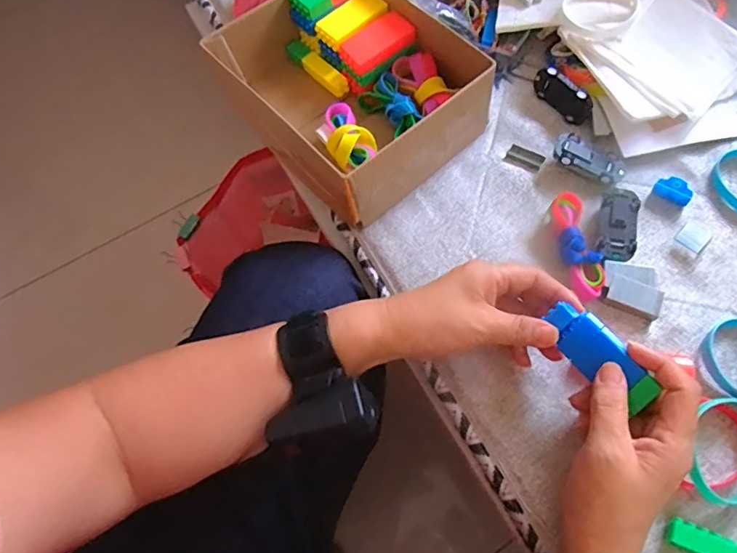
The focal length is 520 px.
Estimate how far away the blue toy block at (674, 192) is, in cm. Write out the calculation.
Edge pixels: (656, 181), (691, 200)
Physical span ≈ 3.4 cm
Span in the image = √((691 − 656)² + (200 − 181)²) = 40 px
Depth = focal length × physical span ÷ span in the image = 520 × 3.4 ÷ 40 = 44.2 cm
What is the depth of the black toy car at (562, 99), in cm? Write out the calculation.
Edge pixels: (536, 73), (591, 119)
Physical span ≈ 6.9 cm
Span in the image = √((591 − 536)² + (119 − 73)²) = 72 px
Depth = focal length × physical span ÷ span in the image = 520 × 6.9 ÷ 72 = 49.8 cm
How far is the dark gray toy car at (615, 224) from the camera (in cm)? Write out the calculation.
Edge pixels: (619, 187), (613, 261)
Physical span ≈ 6.3 cm
Span in the image = √((619 − 613)² + (261 − 187)²) = 74 px
Depth = focal length × physical span ÷ span in the image = 520 × 6.3 ÷ 74 = 44.3 cm
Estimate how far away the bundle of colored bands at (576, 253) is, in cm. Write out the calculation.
Edge pixels: (559, 194), (597, 298)
Physical span ≈ 9.2 cm
Span in the image = √((597 − 559)² + (298 − 194)²) = 111 px
Depth = focal length × physical span ÷ span in the image = 520 × 9.2 ÷ 111 = 43.1 cm
